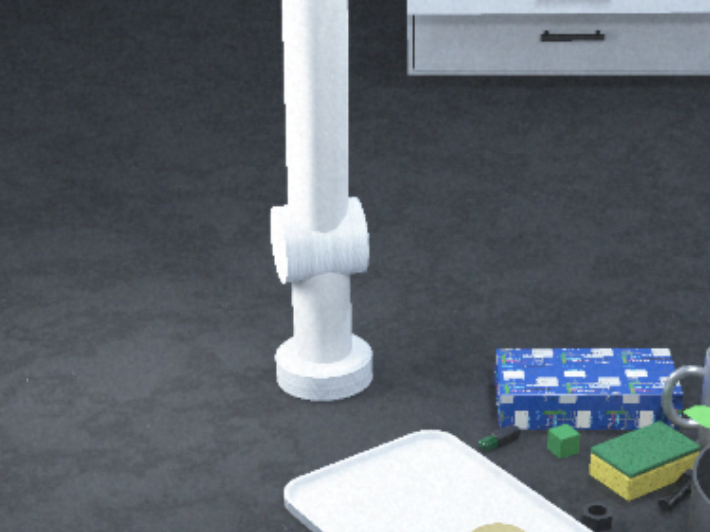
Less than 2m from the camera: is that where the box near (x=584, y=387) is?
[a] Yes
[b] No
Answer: [a] Yes
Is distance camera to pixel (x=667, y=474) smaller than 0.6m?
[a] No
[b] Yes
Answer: [a] No
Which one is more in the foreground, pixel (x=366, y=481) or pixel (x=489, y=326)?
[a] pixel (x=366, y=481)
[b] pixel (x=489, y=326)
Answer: [a] pixel (x=366, y=481)
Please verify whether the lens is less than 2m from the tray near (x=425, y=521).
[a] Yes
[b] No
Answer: [a] Yes
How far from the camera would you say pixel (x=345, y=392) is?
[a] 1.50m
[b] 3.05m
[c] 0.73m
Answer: [a] 1.50m
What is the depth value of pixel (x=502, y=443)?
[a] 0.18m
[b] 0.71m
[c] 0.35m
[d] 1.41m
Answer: [d] 1.41m
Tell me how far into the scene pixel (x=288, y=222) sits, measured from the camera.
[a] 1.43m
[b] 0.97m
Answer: [a] 1.43m
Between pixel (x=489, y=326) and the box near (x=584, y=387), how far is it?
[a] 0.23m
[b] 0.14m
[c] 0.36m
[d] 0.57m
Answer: [a] 0.23m
